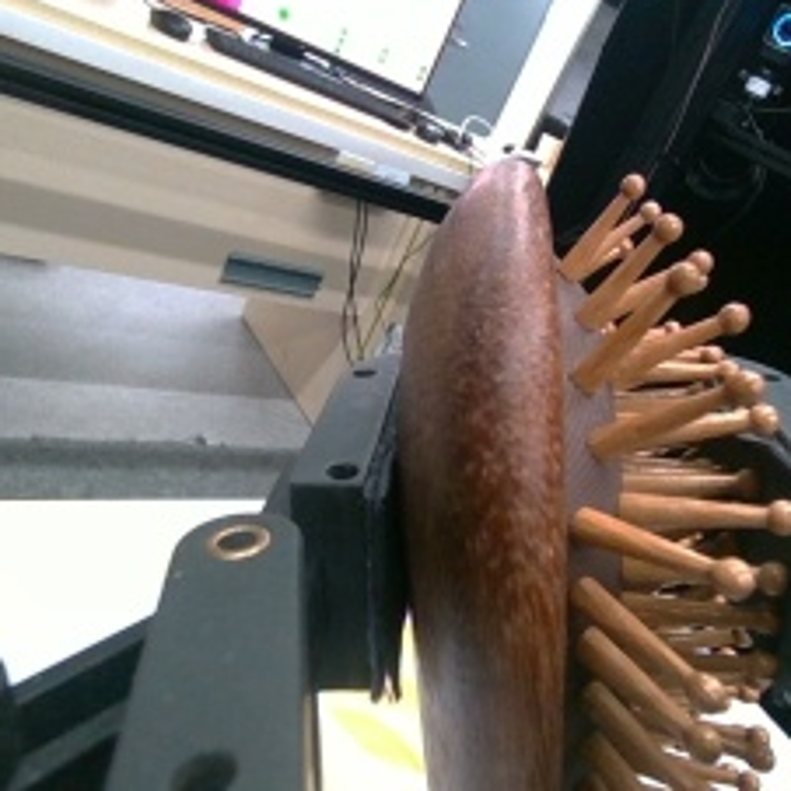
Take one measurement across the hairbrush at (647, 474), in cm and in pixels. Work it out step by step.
Actual span ≈ 4.3 cm
Edges: (404, 474), (782, 474)
Span in pixels = 782 - 404 = 378 px
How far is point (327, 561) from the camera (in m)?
0.08
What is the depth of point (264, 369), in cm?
201.3
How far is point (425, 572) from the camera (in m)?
0.08
